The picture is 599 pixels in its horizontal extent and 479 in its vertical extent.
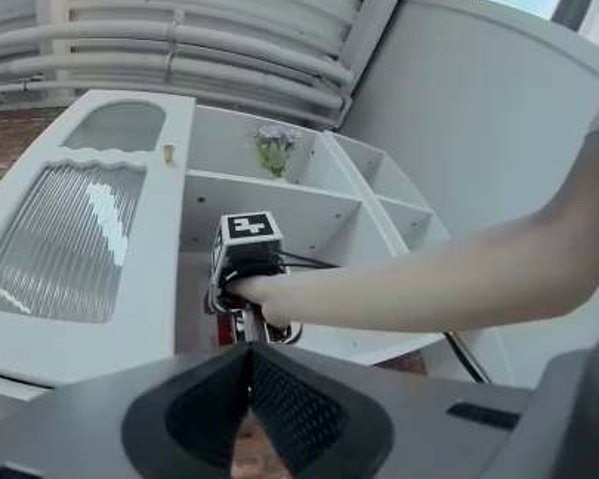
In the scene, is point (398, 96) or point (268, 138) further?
point (398, 96)

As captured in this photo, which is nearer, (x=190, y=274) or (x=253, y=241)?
(x=253, y=241)

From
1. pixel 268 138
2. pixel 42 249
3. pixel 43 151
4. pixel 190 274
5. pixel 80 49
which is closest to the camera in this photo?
pixel 42 249

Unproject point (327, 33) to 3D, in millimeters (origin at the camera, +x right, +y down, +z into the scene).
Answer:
(263, -1361, 1191)

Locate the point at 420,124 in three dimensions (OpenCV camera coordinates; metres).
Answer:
(0.627, -0.554, 1.022)

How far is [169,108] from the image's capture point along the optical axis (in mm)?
411

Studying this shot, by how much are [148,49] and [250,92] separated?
2.050 ft

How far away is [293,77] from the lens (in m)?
1.270

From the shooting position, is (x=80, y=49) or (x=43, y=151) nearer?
(x=43, y=151)

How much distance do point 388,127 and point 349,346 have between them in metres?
1.174

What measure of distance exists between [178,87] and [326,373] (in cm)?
133.7

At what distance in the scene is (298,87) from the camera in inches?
42.73

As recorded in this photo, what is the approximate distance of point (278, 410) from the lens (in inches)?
3.31

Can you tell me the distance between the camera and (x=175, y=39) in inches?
27.90

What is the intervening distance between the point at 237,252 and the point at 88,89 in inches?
54.13

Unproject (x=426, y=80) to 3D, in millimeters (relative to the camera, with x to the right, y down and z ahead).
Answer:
(688, -784, 963)

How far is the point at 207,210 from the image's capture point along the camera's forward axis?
16.01 inches

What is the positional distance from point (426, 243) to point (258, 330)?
0.586 m

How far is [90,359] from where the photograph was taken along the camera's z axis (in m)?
0.126

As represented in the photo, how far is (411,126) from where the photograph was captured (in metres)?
1.067

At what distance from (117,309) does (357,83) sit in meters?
1.757

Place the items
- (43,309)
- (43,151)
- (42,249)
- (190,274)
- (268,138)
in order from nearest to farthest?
1. (43,309)
2. (42,249)
3. (43,151)
4. (190,274)
5. (268,138)

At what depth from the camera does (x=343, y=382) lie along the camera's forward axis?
7.3 cm
